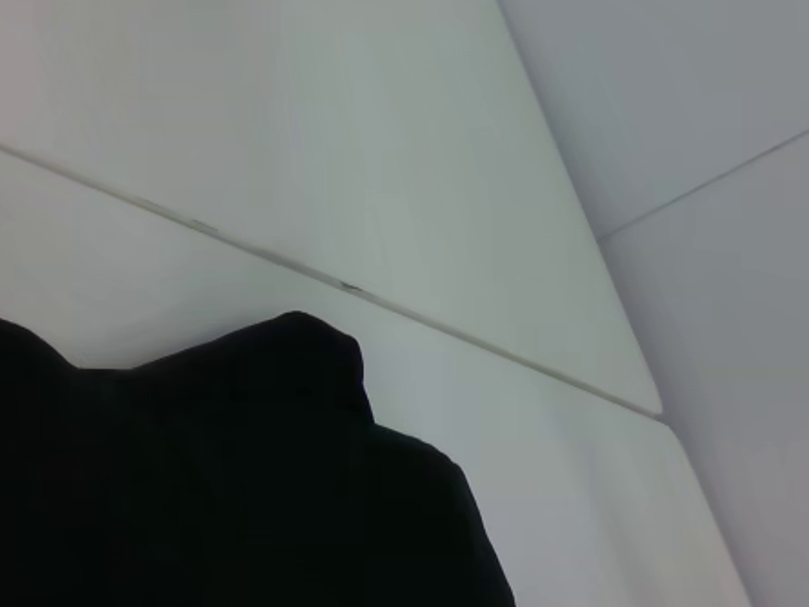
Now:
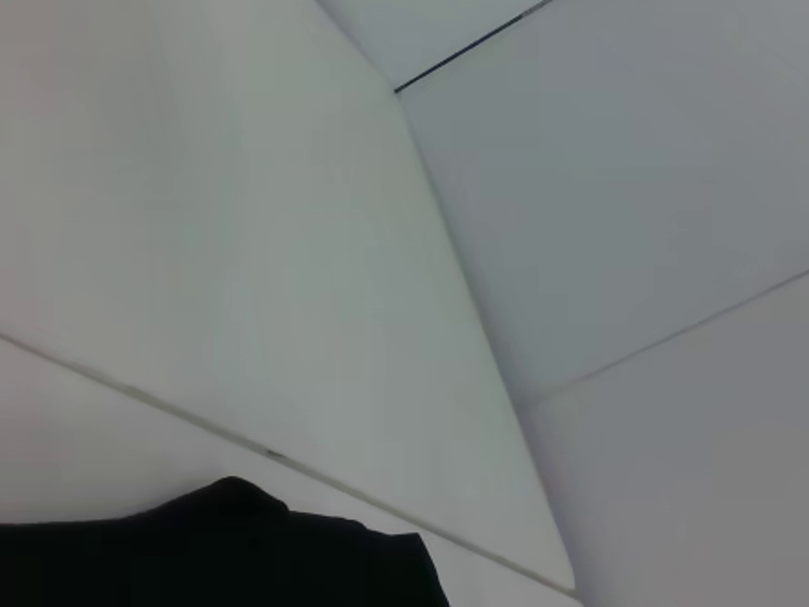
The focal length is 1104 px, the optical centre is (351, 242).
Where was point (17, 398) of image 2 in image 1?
[79, 234]
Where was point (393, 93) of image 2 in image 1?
out of view
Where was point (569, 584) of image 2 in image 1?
[657, 409]
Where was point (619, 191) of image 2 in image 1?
[703, 5]
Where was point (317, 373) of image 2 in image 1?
[389, 206]
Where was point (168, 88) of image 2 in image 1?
out of view
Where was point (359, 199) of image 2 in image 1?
[425, 27]
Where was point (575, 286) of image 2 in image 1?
[657, 109]
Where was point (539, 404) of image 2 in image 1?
[620, 233]
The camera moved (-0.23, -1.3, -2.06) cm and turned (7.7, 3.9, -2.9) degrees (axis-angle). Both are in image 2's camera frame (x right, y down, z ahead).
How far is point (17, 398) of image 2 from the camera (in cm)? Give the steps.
Match in image 1: (79, 234)
Lens distortion: small
Corrected for the turn = (79, 234) rotated by (-7.7, -3.9, 2.9) degrees = (-8, 368)
Disparity in y = 368 - 398 = -30 px
Pixels from centre = 368 - 242 = 126 px
Depth = (focal length * move down - pixels from centre * move ahead) / disparity = (1104 * (-1.3) - 126 * (-2.06)) / (-30) = (-1435.2 - (-259.56)) / (-30) = -1175.64 / (-30) = 39.2 cm
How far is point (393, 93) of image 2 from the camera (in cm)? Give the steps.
Match in image 1: out of view, so can't triangulate
Estimated depth ≈ 117.9 cm
